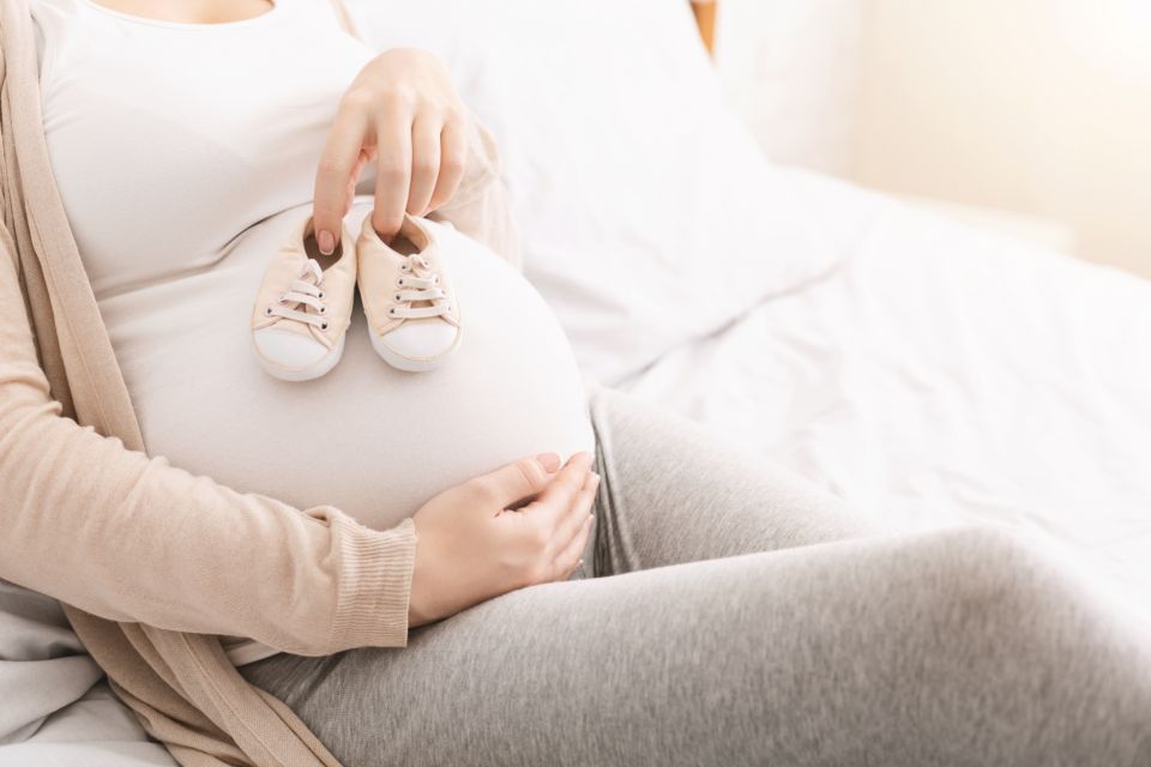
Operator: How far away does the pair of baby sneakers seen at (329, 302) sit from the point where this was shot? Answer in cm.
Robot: Approx. 98.5 cm.
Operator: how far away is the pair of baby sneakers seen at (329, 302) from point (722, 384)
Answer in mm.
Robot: Approx. 488 mm.
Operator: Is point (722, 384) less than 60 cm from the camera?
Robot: Nope.
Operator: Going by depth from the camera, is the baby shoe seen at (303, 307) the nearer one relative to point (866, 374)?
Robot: Yep.
